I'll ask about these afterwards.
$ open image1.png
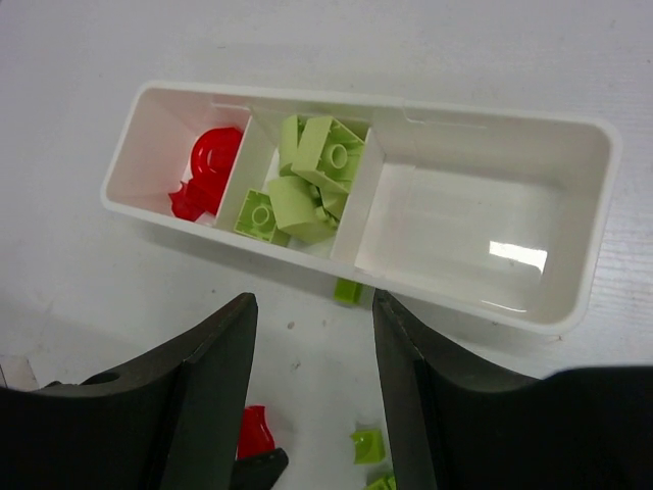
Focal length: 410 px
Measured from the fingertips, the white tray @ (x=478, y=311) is 3.0 inches away.
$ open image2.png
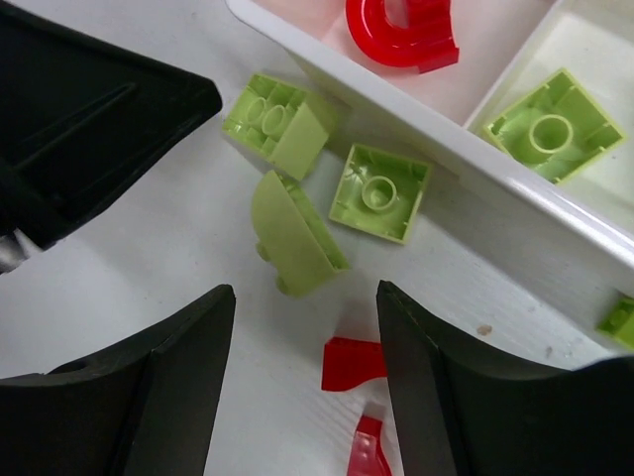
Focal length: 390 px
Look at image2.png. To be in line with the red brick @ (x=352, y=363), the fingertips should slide 0.7 inches right.
